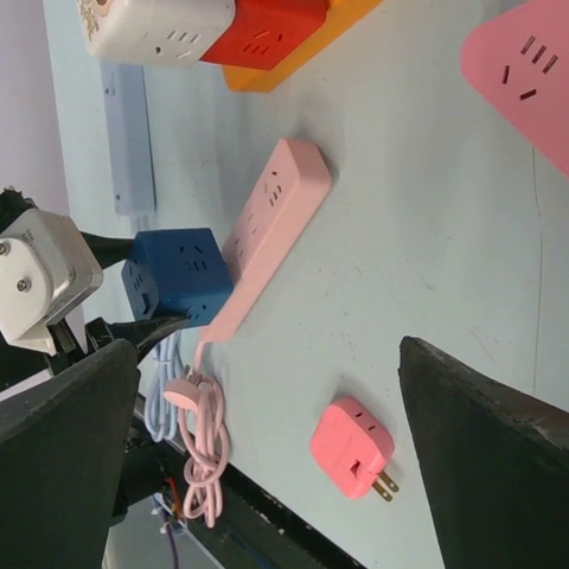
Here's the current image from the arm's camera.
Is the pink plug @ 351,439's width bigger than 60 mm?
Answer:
yes
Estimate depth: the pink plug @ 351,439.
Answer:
365 mm
